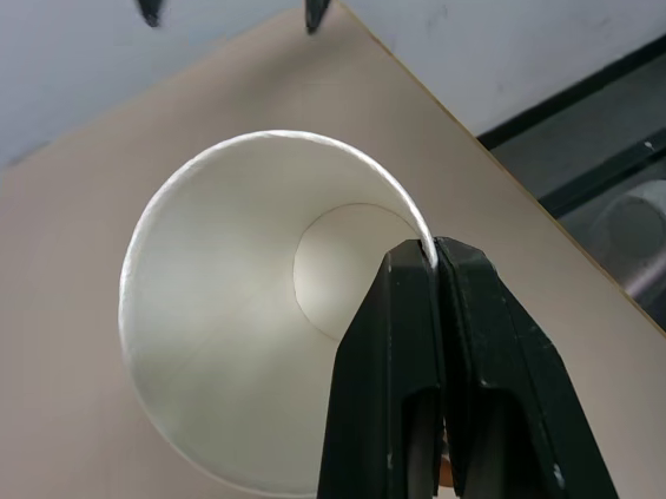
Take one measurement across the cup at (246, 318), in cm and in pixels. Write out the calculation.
Physical span ~ 6.7 cm
Edges: (178, 451), (339, 141)
Apparent span = sqrt((339 - 178)**2 + (451 - 141)**2) = 349 px
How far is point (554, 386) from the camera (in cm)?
6.0
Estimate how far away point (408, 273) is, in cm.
7.6
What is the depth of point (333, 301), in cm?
16.5
